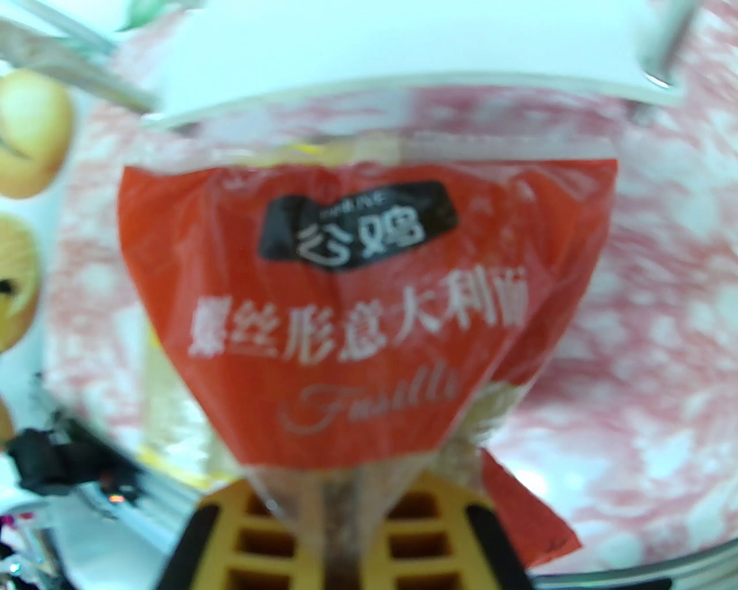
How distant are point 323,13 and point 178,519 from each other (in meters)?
0.541

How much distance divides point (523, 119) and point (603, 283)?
137mm

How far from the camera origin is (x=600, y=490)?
19.6cm

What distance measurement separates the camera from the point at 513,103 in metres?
0.259

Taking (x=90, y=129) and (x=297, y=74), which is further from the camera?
(x=90, y=129)

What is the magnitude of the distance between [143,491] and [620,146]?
0.614 metres

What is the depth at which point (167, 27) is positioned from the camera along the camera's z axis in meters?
0.491

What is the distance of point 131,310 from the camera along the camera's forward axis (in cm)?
40.3

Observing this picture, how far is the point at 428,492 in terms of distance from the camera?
66 millimetres

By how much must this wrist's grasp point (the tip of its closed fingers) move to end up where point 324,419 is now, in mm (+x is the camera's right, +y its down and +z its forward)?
(-6, -24, -25)

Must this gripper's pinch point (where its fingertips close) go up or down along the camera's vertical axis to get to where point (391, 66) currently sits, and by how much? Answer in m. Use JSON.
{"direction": "up", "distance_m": 0.194}

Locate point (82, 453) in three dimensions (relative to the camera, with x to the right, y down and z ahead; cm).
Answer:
(-35.2, 23.4, 37.4)

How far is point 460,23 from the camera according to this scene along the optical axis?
21.6cm

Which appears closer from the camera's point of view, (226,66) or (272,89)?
(272,89)

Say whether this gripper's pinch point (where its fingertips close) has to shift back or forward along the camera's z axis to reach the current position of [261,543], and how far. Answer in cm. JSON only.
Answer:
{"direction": "back", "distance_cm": 3.3}

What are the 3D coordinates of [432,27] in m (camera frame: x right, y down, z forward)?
(0.062, -0.179, 0.225)

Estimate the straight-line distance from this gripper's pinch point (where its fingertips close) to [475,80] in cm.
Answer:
23.4

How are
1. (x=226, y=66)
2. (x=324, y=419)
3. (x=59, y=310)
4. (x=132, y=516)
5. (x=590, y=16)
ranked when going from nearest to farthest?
1. (x=324, y=419)
2. (x=590, y=16)
3. (x=226, y=66)
4. (x=132, y=516)
5. (x=59, y=310)

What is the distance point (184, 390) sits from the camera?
0.297 metres

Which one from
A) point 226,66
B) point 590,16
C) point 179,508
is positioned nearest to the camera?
point 590,16

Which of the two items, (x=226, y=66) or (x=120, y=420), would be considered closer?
(x=226, y=66)

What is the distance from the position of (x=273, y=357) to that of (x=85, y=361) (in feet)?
1.734

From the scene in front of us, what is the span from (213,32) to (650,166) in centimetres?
42.7

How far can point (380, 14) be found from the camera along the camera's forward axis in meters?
0.243

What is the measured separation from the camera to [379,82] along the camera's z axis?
0.243m

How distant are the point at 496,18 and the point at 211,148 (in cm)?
31.0

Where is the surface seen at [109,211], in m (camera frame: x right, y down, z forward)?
(-0.331, -0.095, 0.455)
